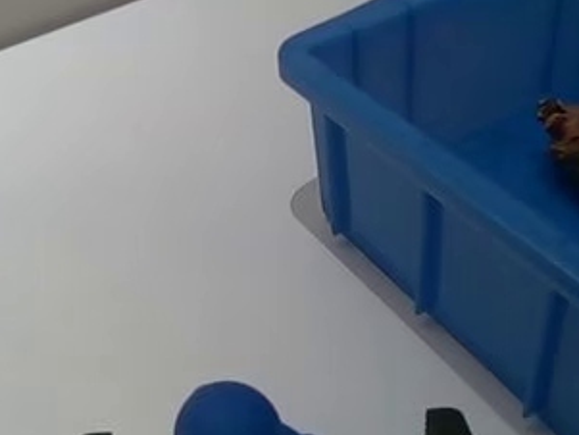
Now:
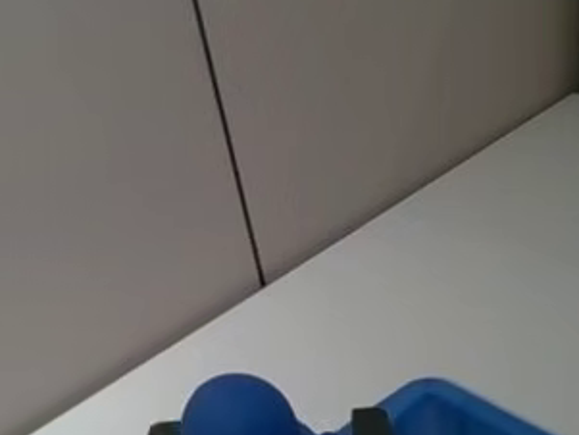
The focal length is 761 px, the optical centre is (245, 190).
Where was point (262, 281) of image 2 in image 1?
out of view
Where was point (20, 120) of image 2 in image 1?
out of view
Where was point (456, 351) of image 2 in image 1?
out of view
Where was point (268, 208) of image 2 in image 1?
out of view
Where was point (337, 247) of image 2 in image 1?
out of view
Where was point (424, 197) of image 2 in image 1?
out of view
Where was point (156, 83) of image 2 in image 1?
out of view
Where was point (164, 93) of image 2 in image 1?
out of view
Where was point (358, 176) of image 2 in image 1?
out of view
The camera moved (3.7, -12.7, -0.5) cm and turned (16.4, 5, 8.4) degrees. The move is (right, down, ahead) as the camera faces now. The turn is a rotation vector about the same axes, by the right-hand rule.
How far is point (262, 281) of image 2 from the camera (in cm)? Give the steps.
In image 1: out of view, so can't triangulate
Depth by eye ≈ 57.6 cm
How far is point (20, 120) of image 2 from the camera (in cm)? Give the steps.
In image 1: out of view, so can't triangulate
Depth by eye ≈ 43.0 cm
